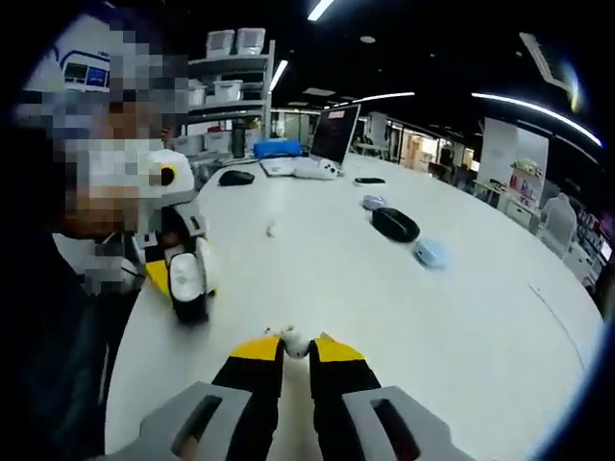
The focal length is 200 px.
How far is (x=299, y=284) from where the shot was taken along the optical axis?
198mm

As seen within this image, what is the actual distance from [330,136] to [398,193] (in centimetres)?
37.2

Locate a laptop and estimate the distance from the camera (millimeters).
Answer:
(332,142), 695 millimeters

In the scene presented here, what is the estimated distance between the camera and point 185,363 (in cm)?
11.3

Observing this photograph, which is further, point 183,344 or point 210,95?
point 210,95

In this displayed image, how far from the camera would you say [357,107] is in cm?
53.8

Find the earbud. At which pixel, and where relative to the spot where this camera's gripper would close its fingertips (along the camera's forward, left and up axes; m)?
[271,230], offset (0.150, 0.051, 0.073)

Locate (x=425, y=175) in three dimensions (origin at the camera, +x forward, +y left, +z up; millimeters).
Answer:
(990, -742, 401)

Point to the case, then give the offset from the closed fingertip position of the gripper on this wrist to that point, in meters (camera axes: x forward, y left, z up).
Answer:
(186,275), offset (0.015, 0.101, 0.030)

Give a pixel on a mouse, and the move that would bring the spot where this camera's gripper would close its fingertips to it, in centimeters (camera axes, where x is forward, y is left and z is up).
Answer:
(235, 178), offset (37.6, 18.2, 22.8)

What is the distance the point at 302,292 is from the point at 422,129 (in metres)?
6.425

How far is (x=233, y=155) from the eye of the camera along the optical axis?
3.497 ft

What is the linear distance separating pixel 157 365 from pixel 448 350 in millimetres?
237

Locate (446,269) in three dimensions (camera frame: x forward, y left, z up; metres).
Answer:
(0.222, -0.198, -0.036)

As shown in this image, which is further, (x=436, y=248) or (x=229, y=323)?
(x=436, y=248)

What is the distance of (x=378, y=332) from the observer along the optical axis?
148mm

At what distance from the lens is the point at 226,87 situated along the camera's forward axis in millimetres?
1477

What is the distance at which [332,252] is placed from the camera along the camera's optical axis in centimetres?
25.1

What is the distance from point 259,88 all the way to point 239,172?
2968mm

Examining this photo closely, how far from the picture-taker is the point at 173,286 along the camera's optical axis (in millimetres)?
127
